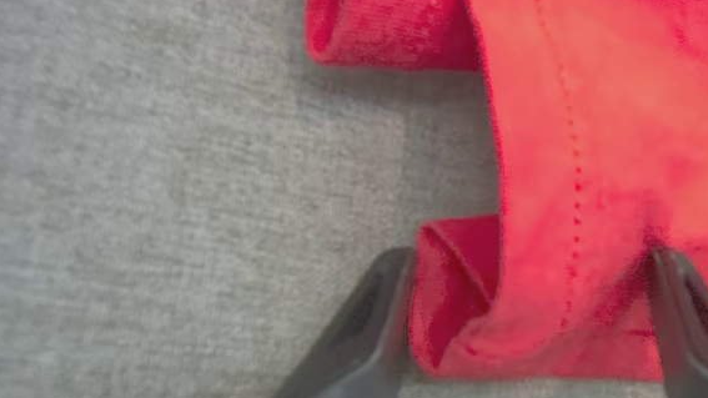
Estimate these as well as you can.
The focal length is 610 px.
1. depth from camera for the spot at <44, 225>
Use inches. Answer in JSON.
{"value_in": 3.5}
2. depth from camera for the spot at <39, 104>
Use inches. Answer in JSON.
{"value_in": 3.7}
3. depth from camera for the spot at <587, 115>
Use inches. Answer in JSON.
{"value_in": 3.5}
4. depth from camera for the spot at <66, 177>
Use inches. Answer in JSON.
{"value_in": 3.6}
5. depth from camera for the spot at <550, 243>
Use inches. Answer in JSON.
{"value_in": 3.3}
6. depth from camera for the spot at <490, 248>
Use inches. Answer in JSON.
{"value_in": 3.7}
